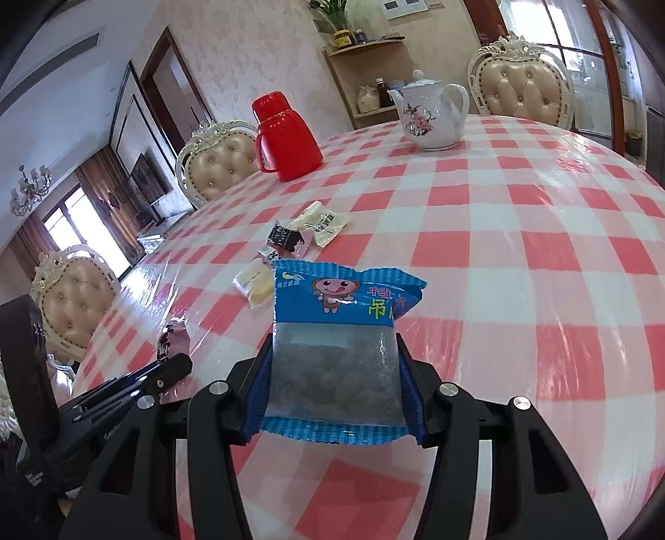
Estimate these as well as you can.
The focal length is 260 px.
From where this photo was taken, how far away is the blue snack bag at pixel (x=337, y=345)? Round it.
4 inches
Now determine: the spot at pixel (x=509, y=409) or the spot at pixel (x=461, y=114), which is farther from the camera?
the spot at pixel (x=461, y=114)
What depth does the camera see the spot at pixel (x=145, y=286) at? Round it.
19 inches
